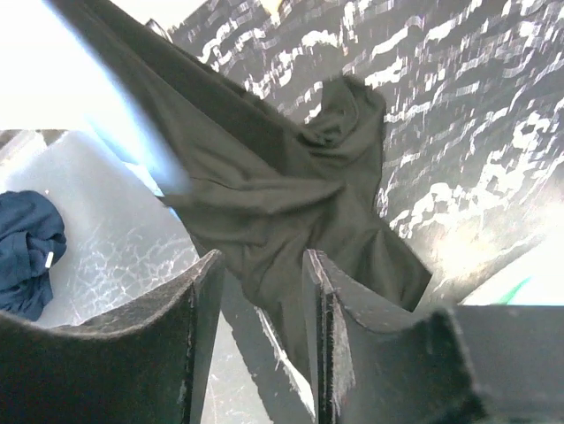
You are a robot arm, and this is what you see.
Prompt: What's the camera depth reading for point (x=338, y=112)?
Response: Around 50.2 cm.

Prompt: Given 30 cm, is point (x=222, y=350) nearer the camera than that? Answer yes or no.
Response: No.

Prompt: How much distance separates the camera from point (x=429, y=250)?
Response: Around 41.7 cm.

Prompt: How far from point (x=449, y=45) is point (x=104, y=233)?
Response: Around 63.0 cm.

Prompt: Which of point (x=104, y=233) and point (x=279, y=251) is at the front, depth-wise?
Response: Point (x=279, y=251).

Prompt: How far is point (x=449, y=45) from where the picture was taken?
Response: Around 47.0 cm.

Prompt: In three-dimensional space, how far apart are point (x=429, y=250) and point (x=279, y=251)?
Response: Around 18.0 cm.

